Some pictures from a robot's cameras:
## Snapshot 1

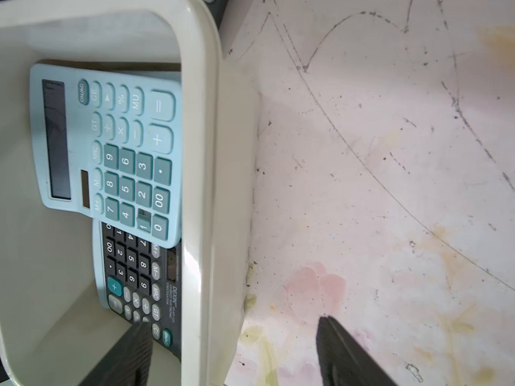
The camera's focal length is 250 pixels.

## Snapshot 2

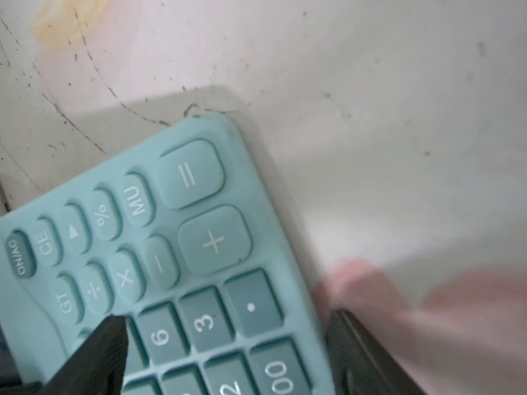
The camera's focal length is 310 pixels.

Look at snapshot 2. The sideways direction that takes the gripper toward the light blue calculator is left.
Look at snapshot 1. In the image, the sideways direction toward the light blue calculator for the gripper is left.
